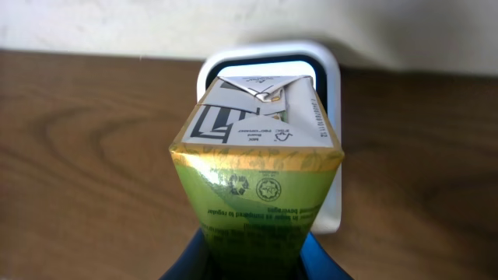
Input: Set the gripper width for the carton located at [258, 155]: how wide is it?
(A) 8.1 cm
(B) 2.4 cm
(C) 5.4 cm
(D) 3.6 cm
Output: (D) 3.6 cm
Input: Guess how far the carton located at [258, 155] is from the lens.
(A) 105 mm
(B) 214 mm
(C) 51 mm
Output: (C) 51 mm
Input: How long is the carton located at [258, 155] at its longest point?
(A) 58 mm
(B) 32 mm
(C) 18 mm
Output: (A) 58 mm
